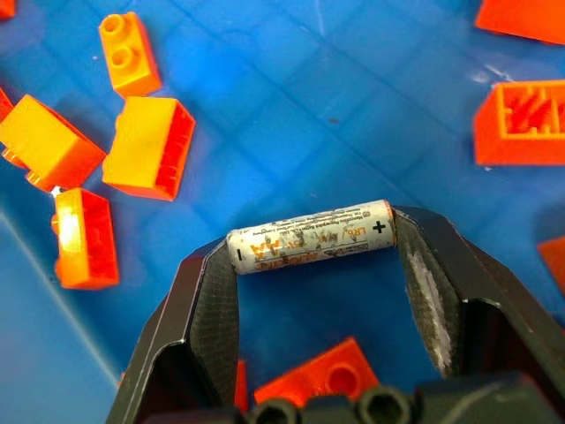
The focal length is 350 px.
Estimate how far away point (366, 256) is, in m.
0.109
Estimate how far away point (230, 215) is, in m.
0.123
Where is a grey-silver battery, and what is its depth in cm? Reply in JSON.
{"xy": [309, 237], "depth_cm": 10.0}
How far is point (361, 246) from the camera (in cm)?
10.0
